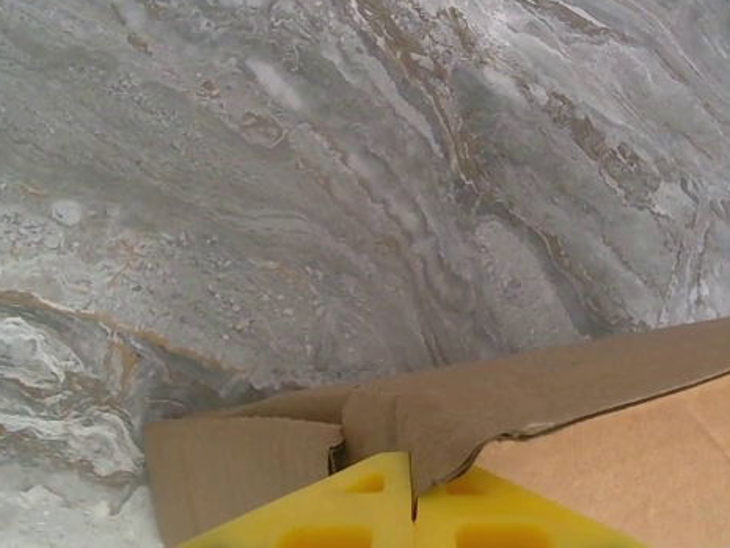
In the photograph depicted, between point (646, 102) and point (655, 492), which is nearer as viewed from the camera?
point (655, 492)

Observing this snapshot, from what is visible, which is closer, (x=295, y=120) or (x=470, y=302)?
(x=295, y=120)

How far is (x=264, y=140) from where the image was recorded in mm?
295

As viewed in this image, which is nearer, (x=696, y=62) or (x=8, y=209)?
(x=8, y=209)

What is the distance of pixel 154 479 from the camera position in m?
0.239

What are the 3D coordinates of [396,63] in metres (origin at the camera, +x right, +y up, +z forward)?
(0.018, 0.119, 0.344)

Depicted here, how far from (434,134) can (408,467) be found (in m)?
0.286

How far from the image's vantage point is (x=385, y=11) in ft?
1.137

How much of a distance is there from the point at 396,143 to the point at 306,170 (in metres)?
0.058

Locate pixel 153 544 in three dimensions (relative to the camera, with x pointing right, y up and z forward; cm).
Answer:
(-8.1, -10.3, 24.2)

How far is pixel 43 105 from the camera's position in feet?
0.820

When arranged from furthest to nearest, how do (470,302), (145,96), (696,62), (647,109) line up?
1. (696,62)
2. (647,109)
3. (470,302)
4. (145,96)

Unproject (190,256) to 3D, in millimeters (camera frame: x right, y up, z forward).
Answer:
(-74, 8, 269)

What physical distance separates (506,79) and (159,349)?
0.267 metres

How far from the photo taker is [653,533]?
13.6cm

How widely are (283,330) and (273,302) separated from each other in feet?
0.044

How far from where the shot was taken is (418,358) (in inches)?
12.49

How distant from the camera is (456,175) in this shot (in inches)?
13.84

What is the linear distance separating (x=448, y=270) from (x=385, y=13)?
15.1 centimetres

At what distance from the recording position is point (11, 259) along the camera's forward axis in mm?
236

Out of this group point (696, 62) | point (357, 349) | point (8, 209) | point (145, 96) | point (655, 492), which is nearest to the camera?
point (655, 492)

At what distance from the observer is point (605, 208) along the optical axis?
1.356 ft

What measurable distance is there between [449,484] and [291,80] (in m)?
0.264
